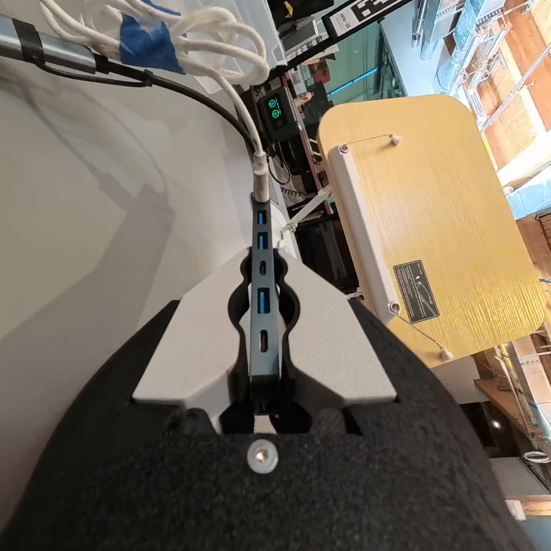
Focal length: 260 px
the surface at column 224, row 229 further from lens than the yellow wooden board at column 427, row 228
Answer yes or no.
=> no
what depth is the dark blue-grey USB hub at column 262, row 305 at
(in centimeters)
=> 10.4
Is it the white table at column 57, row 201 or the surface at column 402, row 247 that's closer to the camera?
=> white table at column 57, row 201
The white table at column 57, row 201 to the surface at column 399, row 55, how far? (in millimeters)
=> 6500
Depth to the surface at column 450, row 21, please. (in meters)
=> 3.943
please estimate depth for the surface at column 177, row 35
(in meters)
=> 0.108
